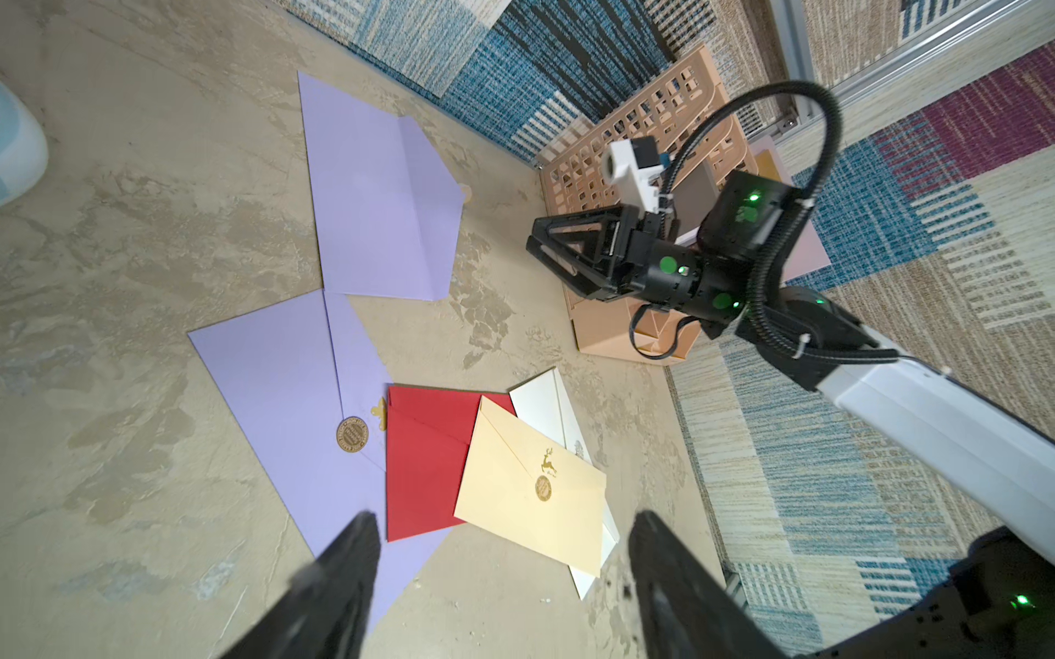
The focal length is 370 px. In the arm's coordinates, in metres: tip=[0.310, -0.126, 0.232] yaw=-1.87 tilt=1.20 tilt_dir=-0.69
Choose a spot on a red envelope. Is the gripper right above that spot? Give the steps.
Red envelope: at (430, 415)
Going straight down, the gripper lands at: (268, 553)
Gap right in the picture ≈ 0.097 m
Gap up in the picture ≈ 0.103 m
Picture right, in the arm's axes = (cos(yaw), sin(yaw)) = (cos(-1.87), sin(-1.87)) = (-0.295, -0.956)
Picture up, in the arm's axes = (-sin(yaw), cos(yaw)) = (0.956, -0.295)
Move = gap right * picture right + gap up * picture up = 0.097 * (-0.295, -0.956) + 0.103 * (0.956, -0.295) = (0.070, -0.123) m
Target = tip + move = (0.310, -0.126) + (0.070, -0.123) = (0.380, -0.249) m
Length of the move = sqrt(0.070^2 + (-0.123)^2) = 0.142 m
Lined up (within 0.02 m)? 0.142 >= 0.02, so no
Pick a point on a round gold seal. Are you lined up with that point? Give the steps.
Round gold seal: at (353, 433)
Going straight down, the gripper lands at: (268, 553)
Gap right in the picture ≈ 0.034 m
Gap up in the picture ≈ 0.075 m
Picture right, in the arm's axes = (cos(yaw), sin(yaw)) = (cos(-1.87), sin(-1.87)) = (-0.295, -0.956)
Picture up, in the arm's axes = (-sin(yaw), cos(yaw)) = (0.956, -0.295)
Move = gap right * picture right + gap up * picture up = 0.034 * (-0.295, -0.956) + 0.075 * (0.956, -0.295) = (0.062, -0.055) m
Target = tip + move = (0.310, -0.126) + (0.062, -0.055) = (0.372, -0.181) m
Length of the move = sqrt(0.062^2 + (-0.055)^2) = 0.083 m
Lined up (within 0.02 m)? 0.083 >= 0.02, so no
